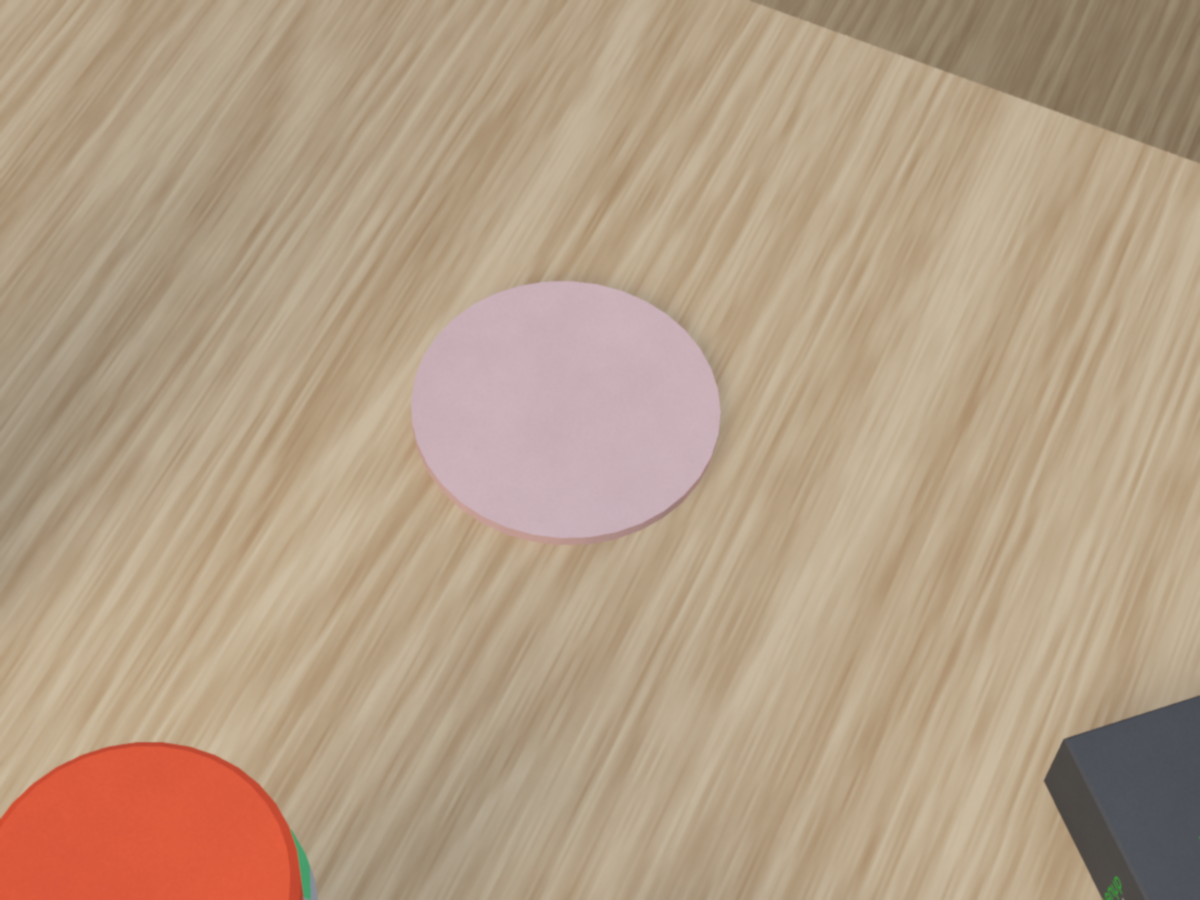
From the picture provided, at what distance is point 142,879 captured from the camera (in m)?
0.487

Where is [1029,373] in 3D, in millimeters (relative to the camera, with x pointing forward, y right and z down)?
(722, 129, -23)

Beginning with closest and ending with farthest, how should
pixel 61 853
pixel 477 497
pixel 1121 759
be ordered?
1. pixel 61 853
2. pixel 1121 759
3. pixel 477 497

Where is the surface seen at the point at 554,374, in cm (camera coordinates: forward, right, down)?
(70.9, -1.3, -2.2)

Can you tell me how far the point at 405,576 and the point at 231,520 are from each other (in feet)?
0.173

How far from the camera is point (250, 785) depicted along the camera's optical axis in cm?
50.0

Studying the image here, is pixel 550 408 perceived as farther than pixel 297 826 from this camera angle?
Yes

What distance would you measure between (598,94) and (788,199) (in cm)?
7.2

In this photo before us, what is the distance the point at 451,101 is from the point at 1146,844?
1.063 ft

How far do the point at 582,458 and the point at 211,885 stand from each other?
23.5 centimetres

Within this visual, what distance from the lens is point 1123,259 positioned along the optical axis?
0.748 metres

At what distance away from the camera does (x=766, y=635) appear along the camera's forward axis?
669 mm

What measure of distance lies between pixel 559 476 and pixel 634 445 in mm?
24

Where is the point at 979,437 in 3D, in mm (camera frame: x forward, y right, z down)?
(709, 112, -4)

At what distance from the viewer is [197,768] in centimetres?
50.1

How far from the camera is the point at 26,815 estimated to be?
1.620 ft

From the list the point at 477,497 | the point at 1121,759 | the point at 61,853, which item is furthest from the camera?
the point at 477,497

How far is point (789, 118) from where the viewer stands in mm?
773

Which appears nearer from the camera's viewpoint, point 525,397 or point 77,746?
point 77,746

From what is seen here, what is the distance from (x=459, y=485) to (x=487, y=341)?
51 millimetres

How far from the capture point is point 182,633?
0.661 meters

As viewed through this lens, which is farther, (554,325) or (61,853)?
(554,325)

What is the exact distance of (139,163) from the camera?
750mm
